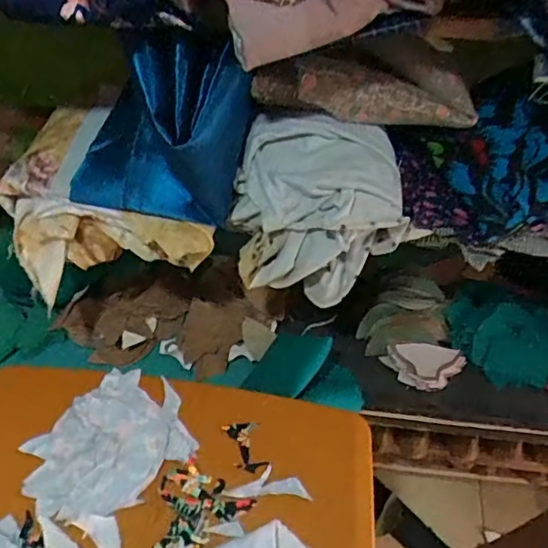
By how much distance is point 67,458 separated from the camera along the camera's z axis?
618 mm

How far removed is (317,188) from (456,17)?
204mm

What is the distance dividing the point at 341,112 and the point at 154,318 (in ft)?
1.39

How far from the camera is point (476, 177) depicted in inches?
24.17

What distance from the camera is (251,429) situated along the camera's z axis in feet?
2.11

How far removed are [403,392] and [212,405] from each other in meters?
0.28

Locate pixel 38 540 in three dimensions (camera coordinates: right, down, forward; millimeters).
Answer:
(-231, 262, 561)

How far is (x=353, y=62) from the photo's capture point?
576mm

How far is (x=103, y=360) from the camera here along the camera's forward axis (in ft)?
2.68

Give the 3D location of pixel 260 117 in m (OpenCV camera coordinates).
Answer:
(-0.016, -0.175, 0.639)

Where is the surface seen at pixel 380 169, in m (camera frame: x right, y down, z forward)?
(0.115, -0.113, 0.613)

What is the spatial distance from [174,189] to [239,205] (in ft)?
0.24

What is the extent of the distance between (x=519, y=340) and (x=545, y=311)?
0.267ft

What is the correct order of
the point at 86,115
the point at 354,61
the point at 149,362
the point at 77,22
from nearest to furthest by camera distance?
the point at 77,22 < the point at 354,61 < the point at 86,115 < the point at 149,362

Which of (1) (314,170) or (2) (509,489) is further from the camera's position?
(2) (509,489)

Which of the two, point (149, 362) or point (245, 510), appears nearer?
point (245, 510)

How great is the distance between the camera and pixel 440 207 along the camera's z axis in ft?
2.05

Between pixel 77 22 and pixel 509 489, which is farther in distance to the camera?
pixel 509 489

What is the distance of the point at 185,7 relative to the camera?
20.42 inches

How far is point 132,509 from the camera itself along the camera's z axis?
0.58 metres

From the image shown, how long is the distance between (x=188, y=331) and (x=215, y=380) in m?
0.09

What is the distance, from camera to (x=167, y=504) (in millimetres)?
583

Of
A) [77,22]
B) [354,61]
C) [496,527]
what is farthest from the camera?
[496,527]
